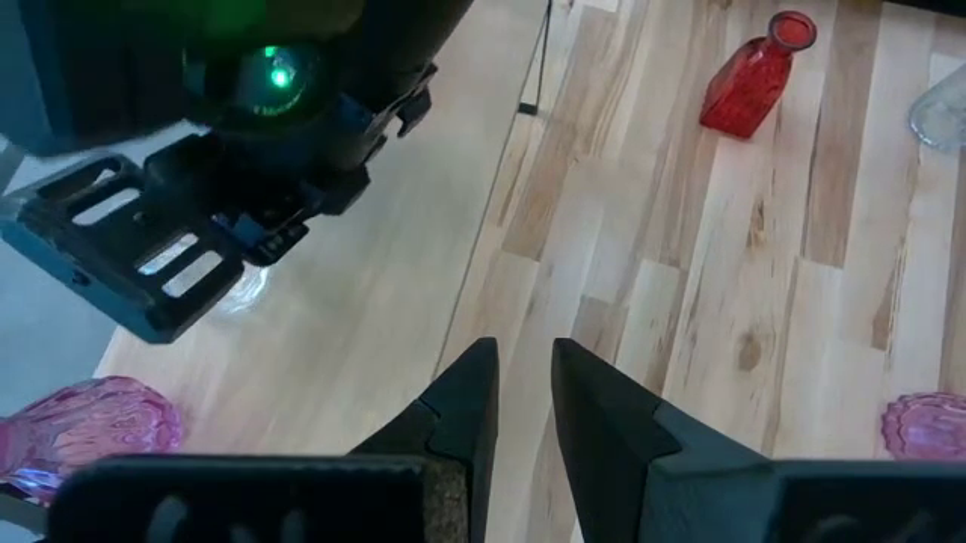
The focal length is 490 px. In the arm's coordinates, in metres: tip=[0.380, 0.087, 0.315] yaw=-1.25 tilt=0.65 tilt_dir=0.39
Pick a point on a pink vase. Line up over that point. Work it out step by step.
Pink vase: at (106, 417)
Where the gripper would land: (521, 410)
Gap right in the picture ≈ -0.202 m
Gap up in the picture ≈ -0.009 m
Picture right, in the arm's axes = (cos(yaw), sin(yaw)) = (cos(-1.25), sin(-1.25)) = (0.315, -0.949)
Picture up, in the arm's axes = (-sin(yaw), cos(yaw)) = (0.949, 0.315)
Move = gap right * picture right + gap up * picture up = -0.202 * (0.315, -0.949) + (-0.009) * (0.949, 0.315) = (-0.072, 0.189) m
New position = tip + move = (0.380, 0.087) + (-0.072, 0.189) = (0.308, 0.276) m
Length of the move = sqrt((-0.072)^2 + 0.189^2) = 0.202 m
Already lined up (within 0.02 m)? 0.202 >= 0.02, so no
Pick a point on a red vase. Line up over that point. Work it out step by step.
Red vase: at (746, 88)
Where the gripper would land: (521, 410)
Gap right in the picture ≈ 0.207 m
Gap up in the picture ≈ 0.271 m
Picture right, in the arm's axes = (cos(yaw), sin(yaw)) = (cos(-1.25), sin(-1.25)) = (0.315, -0.949)
Picture up, in the arm's axes = (-sin(yaw), cos(yaw)) = (0.949, 0.315)
Move = gap right * picture right + gap up * picture up = 0.207 * (0.315, -0.949) + 0.271 * (0.949, 0.315) = (0.322, -0.111) m
New position = tip + move = (0.380, 0.087) + (0.322, -0.111) = (0.702, -0.024) m
Length of the move = sqrt(0.322^2 + (-0.111)^2) = 0.341 m
Already lined up (within 0.02 m)? 0.341 >= 0.02, so no
